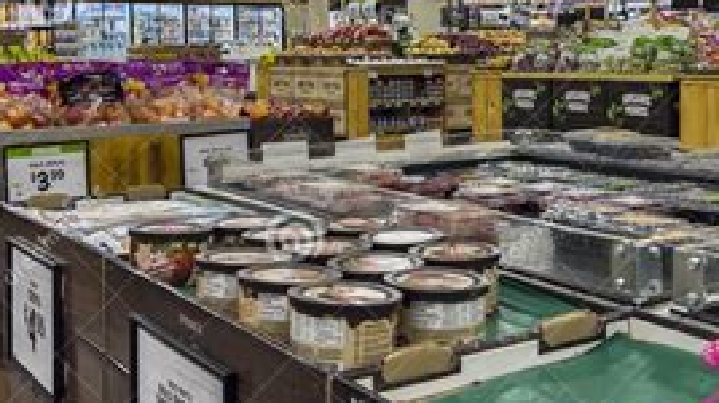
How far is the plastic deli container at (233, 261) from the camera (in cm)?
160.1
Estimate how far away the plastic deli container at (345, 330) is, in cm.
130.7
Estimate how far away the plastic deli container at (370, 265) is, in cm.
164.6
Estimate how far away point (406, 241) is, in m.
1.905
